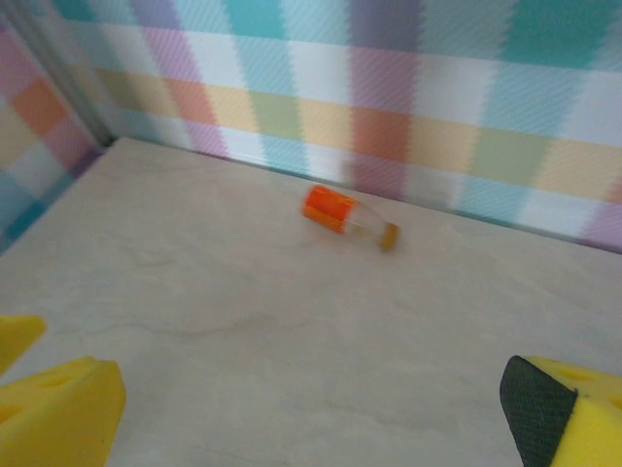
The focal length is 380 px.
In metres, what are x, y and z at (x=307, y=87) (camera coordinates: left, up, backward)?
(-0.002, 0.214, -0.552)

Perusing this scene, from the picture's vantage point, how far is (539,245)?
1.844ft

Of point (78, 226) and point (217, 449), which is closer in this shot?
point (217, 449)

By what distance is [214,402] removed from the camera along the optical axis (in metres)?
0.490

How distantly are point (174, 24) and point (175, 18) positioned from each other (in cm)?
1.1

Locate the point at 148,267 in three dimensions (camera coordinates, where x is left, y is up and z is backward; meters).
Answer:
(0.262, -0.053, -0.631)

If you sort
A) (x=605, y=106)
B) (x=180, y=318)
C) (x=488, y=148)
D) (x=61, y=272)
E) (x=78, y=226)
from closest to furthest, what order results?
(x=605, y=106)
(x=488, y=148)
(x=180, y=318)
(x=61, y=272)
(x=78, y=226)

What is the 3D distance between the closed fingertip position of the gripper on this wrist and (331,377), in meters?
0.424

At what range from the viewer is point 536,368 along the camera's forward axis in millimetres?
80

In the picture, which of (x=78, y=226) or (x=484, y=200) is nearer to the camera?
(x=484, y=200)

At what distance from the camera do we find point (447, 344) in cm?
49.4

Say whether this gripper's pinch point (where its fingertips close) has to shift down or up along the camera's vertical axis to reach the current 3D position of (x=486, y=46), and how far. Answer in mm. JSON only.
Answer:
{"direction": "up", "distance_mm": 240}

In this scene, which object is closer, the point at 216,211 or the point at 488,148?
the point at 488,148

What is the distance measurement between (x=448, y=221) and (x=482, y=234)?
0.054 meters

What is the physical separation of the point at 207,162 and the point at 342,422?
540mm

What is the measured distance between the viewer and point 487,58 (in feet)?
1.382

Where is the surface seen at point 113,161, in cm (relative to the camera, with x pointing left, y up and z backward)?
(41.2, 15.7, -81.0)

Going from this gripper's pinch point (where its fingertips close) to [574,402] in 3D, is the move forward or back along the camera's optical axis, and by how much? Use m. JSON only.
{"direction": "back", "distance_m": 0.024}

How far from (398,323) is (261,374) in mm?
196

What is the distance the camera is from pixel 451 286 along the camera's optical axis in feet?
1.779

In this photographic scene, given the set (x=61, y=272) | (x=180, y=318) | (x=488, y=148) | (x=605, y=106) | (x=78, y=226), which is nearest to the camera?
(x=605, y=106)

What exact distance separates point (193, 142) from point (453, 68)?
0.519 m

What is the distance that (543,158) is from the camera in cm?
48.7

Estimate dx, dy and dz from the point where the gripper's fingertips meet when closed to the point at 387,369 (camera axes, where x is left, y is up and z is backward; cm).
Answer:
(-10.2, -13.6, -39.4)

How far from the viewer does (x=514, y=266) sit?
0.548m

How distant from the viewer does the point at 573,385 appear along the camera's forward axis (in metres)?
0.073

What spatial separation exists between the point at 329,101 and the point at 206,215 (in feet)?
0.966
